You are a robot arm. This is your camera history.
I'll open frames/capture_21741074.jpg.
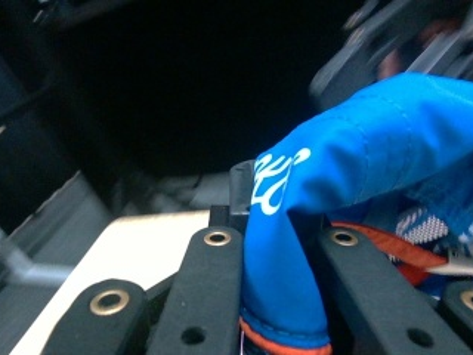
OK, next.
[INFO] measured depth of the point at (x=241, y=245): 7.5 cm
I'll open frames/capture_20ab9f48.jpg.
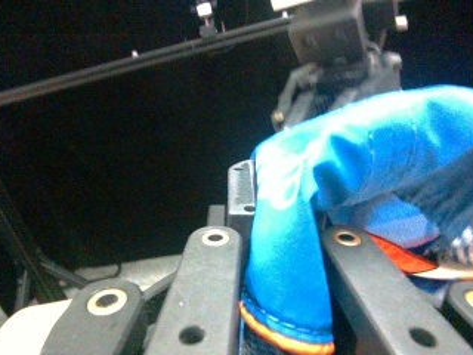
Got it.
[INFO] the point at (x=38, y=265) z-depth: 137.5 cm
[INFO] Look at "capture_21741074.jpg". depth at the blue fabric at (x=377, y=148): 7.1 cm
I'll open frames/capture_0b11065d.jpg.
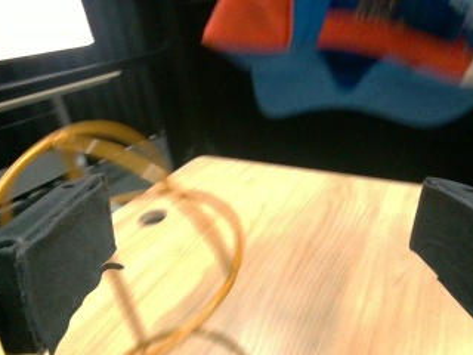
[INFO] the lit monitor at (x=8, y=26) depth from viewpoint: 142.2 cm
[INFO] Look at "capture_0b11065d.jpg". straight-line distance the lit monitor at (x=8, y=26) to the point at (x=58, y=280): 181.9 cm
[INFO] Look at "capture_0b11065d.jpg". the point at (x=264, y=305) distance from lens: 36.8 cm
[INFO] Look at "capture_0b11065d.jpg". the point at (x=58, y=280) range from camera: 7.0 cm
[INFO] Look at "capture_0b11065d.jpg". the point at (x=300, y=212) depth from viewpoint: 52.5 cm
